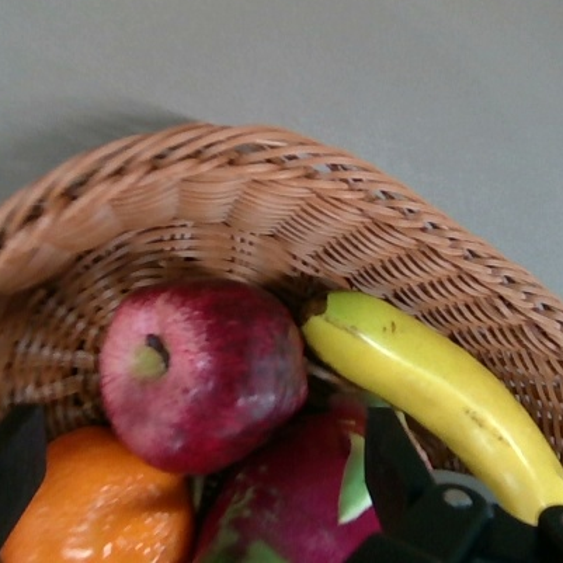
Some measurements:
Looking at the picture, would you say the dark red apple is left or right of the orange fruit at pixel 100,507?
right
Would the gripper's fingertips be short of the dark red apple after a 1 inch push forward? Write 1 for yes and 0 for no.
0
Would moving the gripper ahead by 0.38 inches carry its fingertips past the orange fruit at pixel 100,507? Write 1 for yes and 0 for no.
0
in the photo, does the orange fruit at pixel 100,507 have to go down or up to get to the dark red apple?
up
